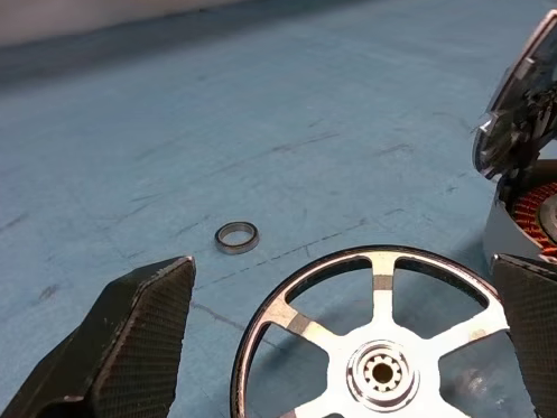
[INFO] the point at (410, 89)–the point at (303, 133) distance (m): 0.11
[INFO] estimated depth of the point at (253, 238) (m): 0.21
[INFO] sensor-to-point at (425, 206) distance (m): 0.22
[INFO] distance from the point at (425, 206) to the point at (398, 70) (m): 0.21
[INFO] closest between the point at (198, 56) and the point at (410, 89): point at (410, 89)
